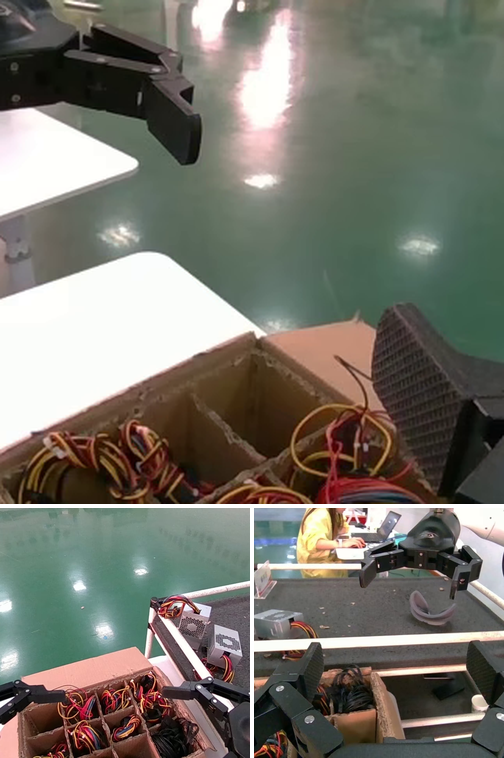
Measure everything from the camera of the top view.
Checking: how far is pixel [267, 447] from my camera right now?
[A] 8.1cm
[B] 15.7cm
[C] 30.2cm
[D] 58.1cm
D
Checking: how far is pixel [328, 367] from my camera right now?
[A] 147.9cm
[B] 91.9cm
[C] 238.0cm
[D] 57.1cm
D
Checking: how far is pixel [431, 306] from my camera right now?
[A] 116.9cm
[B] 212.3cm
B
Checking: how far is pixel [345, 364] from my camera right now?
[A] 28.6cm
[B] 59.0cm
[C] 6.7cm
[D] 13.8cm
B
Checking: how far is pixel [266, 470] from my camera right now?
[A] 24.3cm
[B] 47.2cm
B
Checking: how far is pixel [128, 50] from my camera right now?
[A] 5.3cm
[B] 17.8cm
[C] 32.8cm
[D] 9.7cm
C
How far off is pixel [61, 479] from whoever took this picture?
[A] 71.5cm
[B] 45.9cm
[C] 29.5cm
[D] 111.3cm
B
